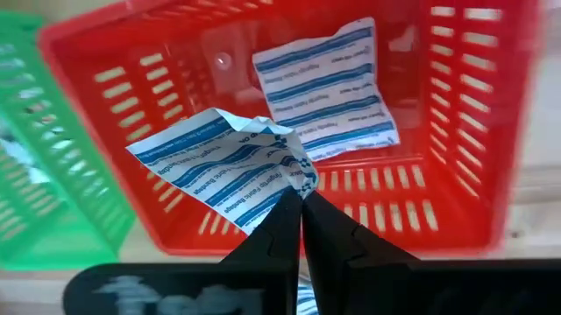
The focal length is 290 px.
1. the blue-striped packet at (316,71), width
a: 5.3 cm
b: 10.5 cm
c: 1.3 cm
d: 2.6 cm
a
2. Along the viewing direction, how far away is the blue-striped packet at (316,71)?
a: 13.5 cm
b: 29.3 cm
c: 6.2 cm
a
